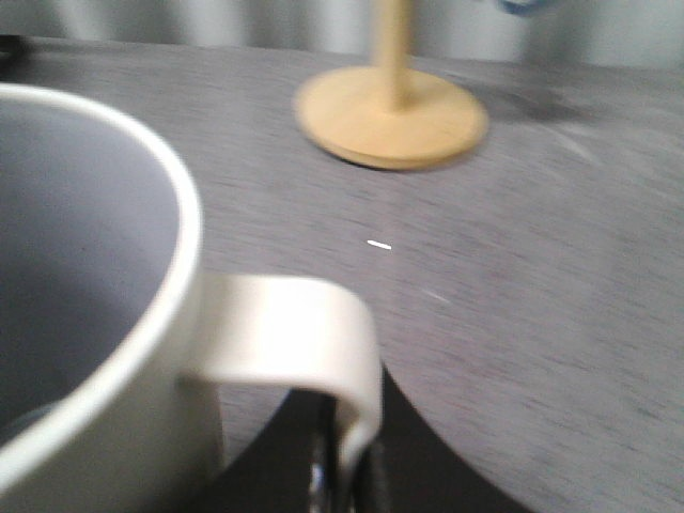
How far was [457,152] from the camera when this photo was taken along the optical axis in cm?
33.5

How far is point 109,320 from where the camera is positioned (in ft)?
0.43

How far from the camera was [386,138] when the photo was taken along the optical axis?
1.104ft

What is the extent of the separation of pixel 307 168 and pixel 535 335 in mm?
172

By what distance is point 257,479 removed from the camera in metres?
0.07

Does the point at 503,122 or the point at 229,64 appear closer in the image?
the point at 503,122

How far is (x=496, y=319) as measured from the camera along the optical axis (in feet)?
0.78

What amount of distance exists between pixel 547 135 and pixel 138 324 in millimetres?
319

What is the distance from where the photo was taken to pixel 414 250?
0.896 feet

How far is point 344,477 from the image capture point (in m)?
0.08

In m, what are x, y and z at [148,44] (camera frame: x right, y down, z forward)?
(-0.177, -0.185, 0.493)

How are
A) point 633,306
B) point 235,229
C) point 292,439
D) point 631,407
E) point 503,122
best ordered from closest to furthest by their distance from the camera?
point 292,439 → point 631,407 → point 633,306 → point 235,229 → point 503,122

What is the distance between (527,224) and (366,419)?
0.24 m

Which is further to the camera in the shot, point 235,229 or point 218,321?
point 235,229

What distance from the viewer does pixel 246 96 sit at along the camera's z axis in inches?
16.19

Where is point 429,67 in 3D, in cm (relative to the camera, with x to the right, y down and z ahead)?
(7.8, -15.3, 45.8)

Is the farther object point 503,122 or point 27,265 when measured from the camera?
point 503,122

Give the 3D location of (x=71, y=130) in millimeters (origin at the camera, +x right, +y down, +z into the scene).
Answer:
(-48, -20, 96)

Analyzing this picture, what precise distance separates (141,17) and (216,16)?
0.07 metres

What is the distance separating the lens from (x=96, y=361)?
0.459ft

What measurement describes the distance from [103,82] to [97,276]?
36.1 cm

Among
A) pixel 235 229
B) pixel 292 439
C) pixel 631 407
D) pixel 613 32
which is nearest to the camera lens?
pixel 292 439
